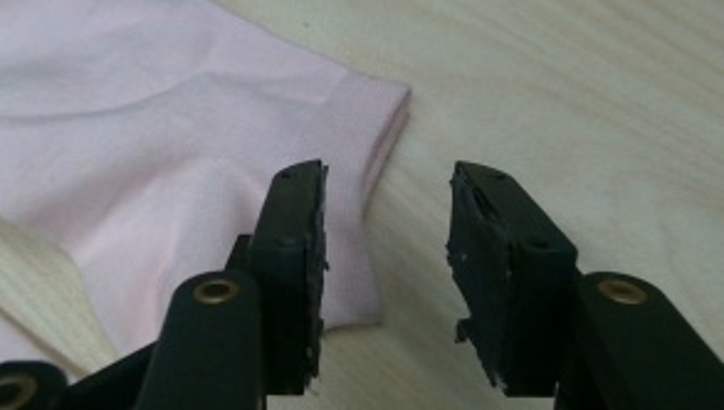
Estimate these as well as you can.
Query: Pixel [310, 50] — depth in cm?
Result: 14.4
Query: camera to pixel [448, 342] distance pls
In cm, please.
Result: 12.5
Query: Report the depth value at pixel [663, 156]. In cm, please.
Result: 13.6
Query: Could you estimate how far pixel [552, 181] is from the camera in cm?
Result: 13.5
